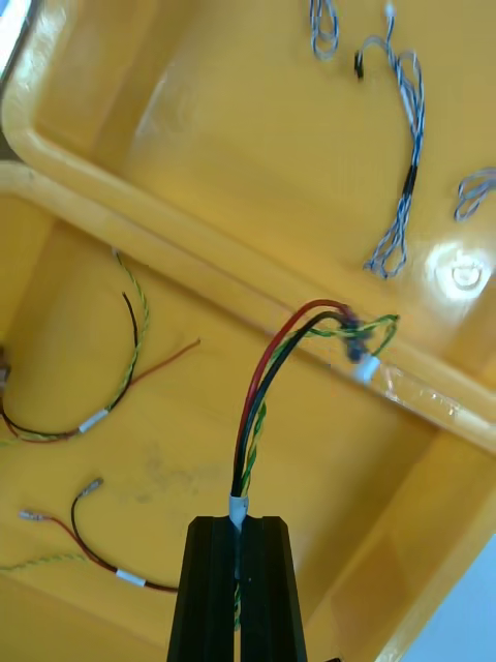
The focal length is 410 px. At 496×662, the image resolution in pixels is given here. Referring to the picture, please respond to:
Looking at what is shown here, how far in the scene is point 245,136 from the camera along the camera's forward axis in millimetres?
256

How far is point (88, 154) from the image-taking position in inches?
9.98

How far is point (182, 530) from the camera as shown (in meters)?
0.304

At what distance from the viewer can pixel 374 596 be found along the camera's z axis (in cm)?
27.0

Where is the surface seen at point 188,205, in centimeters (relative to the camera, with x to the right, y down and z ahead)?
(-3.3, -8.1, 26.4)

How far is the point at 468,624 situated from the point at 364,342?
0.278 m

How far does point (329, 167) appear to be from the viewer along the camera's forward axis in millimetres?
259

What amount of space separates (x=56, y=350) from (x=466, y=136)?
0.995ft

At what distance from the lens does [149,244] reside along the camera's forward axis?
8.10 inches

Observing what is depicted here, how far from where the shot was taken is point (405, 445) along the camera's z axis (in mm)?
294

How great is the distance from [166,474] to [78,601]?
130mm

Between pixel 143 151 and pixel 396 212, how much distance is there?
6.60 inches

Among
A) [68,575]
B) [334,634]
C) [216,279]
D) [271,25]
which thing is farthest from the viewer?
[68,575]

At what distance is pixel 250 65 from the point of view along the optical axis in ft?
0.817

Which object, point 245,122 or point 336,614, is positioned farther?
point 336,614

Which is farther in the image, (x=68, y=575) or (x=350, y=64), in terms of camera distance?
(x=68, y=575)

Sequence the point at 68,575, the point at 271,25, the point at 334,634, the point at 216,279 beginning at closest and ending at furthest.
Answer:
the point at 216,279 → the point at 271,25 → the point at 334,634 → the point at 68,575

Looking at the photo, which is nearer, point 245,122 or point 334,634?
point 245,122

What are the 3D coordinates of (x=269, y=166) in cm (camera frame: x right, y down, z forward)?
(1.9, -10.5, 25.9)

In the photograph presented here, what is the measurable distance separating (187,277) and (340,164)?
0.428ft

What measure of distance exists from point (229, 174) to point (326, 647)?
0.334 m

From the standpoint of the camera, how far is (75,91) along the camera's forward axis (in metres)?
0.214

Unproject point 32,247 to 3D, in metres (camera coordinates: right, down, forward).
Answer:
(-0.135, -0.054, 0.265)
